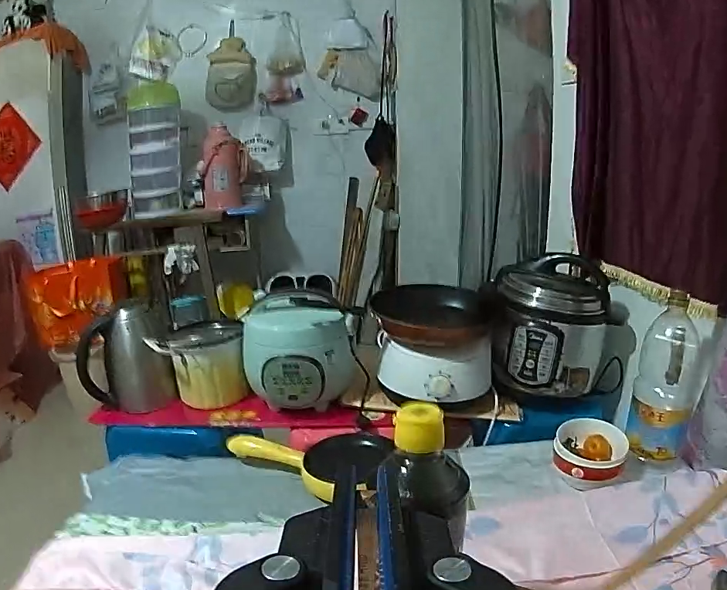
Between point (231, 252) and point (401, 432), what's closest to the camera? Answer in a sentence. Between point (231, 252) and point (401, 432), the one more in the foreground is point (401, 432).
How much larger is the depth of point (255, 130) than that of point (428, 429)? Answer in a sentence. Depth-wise, point (255, 130) exceeds point (428, 429) by 1.817 m.
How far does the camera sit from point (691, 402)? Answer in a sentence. The camera is separated from point (691, 402) by 0.615 m.
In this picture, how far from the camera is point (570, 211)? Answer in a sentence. Seen from the camera, point (570, 211) lies at a depth of 1.120 m.
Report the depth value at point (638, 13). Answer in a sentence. The depth of point (638, 13) is 0.723 m.
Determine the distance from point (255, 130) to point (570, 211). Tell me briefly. Straight-line distance, point (255, 130) to point (570, 211): 1.538 m.
